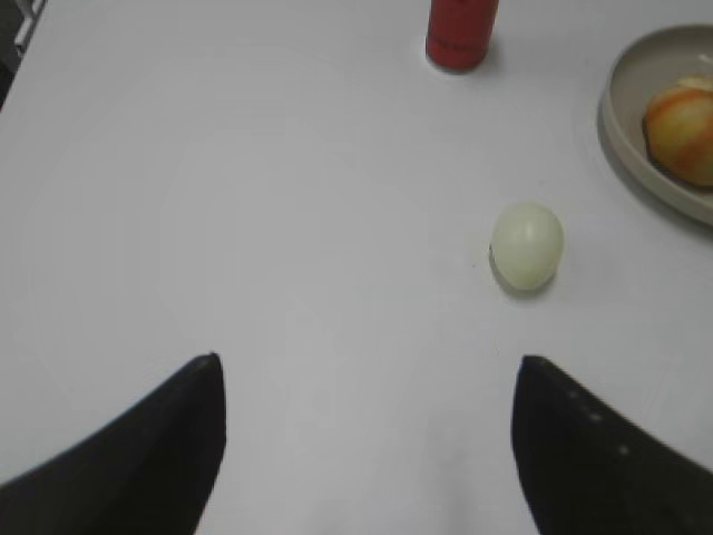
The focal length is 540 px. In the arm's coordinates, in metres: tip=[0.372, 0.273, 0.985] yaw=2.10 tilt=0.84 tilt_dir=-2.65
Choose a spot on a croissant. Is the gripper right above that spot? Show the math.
Croissant: at (682, 134)
Going straight down, the gripper lands at: (344, 488)
Error right in the image ≈ 0.243 m
Error up in the image ≈ 0.243 m
Image right, in the arm's axes = (cos(yaw), sin(yaw)) = (cos(2.10), sin(2.10)) = (-0.505, 0.863)
Image up, in the arm's axes = (-sin(yaw), cos(yaw)) = (-0.863, -0.505)
Move = error right × image right + error up × image up = 0.243 × (-0.505, 0.863) + 0.243 × (-0.863, -0.505) = (-0.332, 0.087) m
Goal = tip + move = (0.372, 0.273) + (-0.332, 0.087) = (0.040, 0.360) m
Length of the move = √((-0.332)² + 0.087²) = 0.343 m
Lined up (within 0.02 m)? 0.343 ≥ 0.02, so no
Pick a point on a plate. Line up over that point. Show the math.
Plate: at (631, 138)
Going straight down, the gripper lands at: (344, 488)
Error right in the image ≈ 0.227 m
Error up in the image ≈ 0.267 m
Image right, in the arm's axes = (cos(yaw), sin(yaw)) = (cos(2.10), sin(2.10)) = (-0.505, 0.863)
Image up, in the arm's axes = (-sin(yaw), cos(yaw)) = (-0.863, -0.505)
Move = error right × image right + error up × image up = 0.227 × (-0.505, 0.863) + 0.267 × (-0.863, -0.505) = (-0.345, 0.061) m
Goal = tip + move = (0.372, 0.273) + (-0.345, 0.061) = (0.027, 0.334) m
Length of the move = √((-0.345)² + 0.061²) = 0.350 m
Lined up before the move (within 0.02 m)? 0.350 ≥ 0.02, so no
